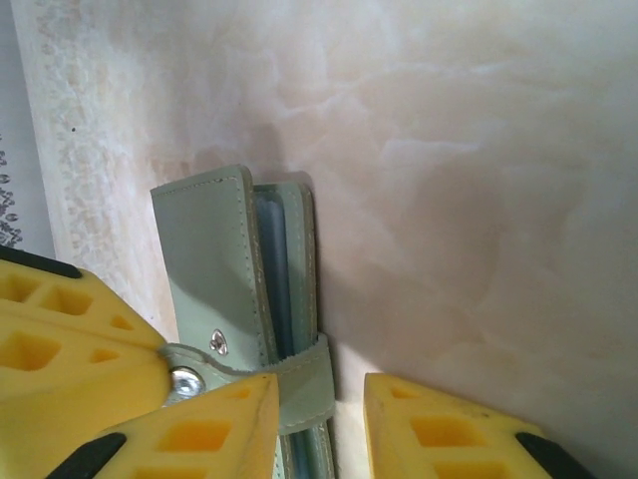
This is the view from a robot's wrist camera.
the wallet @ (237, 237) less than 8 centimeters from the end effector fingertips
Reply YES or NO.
YES.
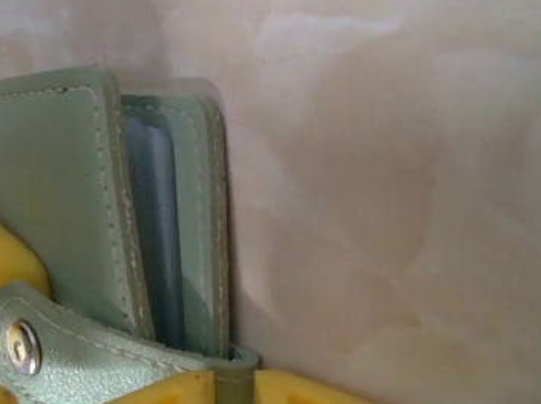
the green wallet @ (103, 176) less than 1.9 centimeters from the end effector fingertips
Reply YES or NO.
NO.
